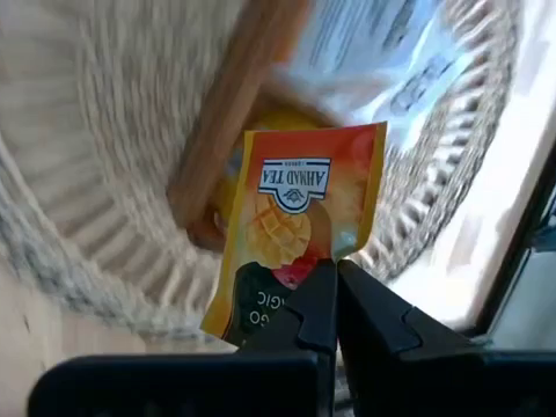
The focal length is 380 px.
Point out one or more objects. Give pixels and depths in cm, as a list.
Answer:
- orange tea packet (297, 226): 11.8 cm

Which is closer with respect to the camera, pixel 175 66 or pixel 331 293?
pixel 331 293

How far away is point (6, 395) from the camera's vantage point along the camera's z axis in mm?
256

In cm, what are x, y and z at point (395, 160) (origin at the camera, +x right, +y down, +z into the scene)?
(9.3, -3.8, 29.1)

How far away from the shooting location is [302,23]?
0.574ft

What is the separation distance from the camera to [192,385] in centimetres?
3.5

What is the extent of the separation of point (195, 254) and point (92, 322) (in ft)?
0.265

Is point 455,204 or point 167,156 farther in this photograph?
point 455,204

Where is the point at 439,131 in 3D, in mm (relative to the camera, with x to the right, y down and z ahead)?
(133, -63, 300)

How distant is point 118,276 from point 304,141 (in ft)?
0.578

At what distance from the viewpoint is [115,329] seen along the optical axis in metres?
0.267

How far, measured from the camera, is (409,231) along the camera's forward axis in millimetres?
336

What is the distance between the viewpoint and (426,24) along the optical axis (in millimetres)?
155

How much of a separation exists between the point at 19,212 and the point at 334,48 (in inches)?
7.16

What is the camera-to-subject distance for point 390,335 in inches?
2.47

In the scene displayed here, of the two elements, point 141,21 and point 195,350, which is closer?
point 141,21

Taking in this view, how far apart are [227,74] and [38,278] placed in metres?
0.162

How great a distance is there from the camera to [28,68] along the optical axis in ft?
0.596
